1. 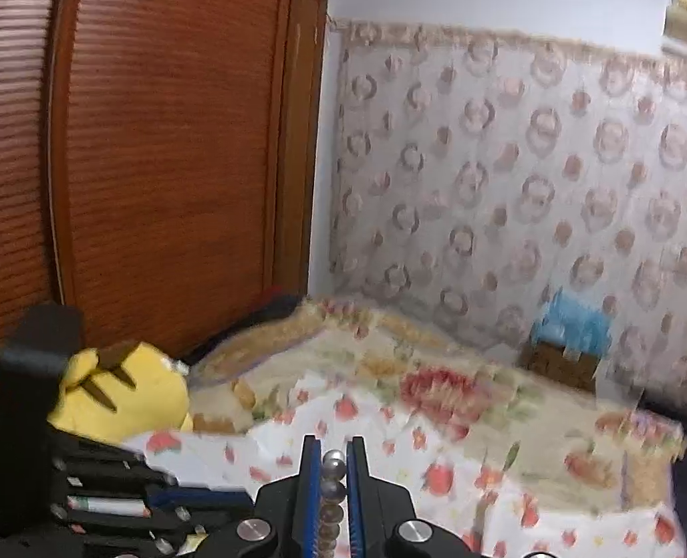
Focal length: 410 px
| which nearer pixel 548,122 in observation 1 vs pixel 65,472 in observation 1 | Pixel 65,472 in observation 1 |
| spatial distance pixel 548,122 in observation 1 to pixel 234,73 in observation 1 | 54 in |
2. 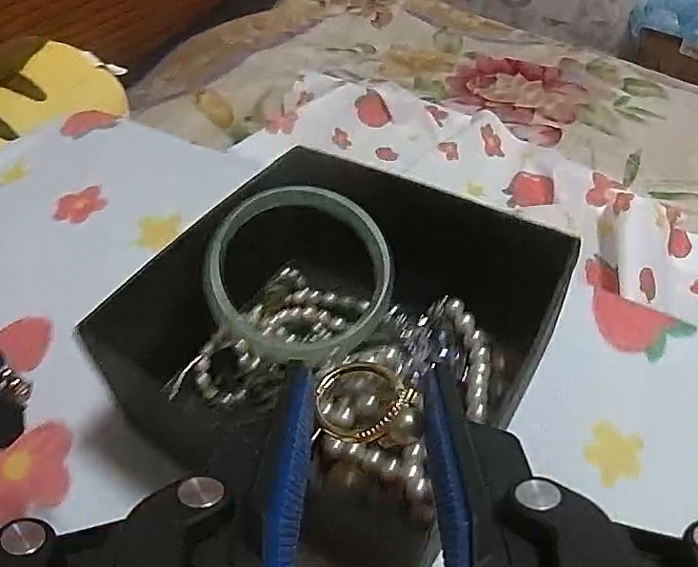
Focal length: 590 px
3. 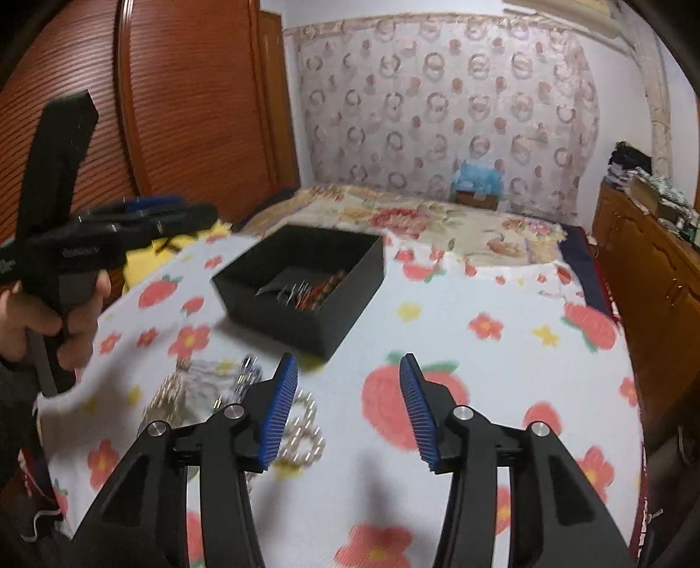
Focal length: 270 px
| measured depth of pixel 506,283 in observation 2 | 9 in |
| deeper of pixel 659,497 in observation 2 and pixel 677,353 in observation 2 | Pixel 677,353 in observation 2 |
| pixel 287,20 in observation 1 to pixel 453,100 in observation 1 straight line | 39 in |
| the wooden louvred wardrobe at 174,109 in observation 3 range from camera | 26 in |
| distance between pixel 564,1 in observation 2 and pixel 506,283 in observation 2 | 75 in |
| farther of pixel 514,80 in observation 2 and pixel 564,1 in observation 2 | Pixel 564,1 in observation 2 |
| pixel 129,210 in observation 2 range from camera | 12 in |
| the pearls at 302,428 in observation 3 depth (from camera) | 7 in |
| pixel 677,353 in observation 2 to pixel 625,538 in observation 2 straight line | 8 in |
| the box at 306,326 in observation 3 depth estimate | 8 in |
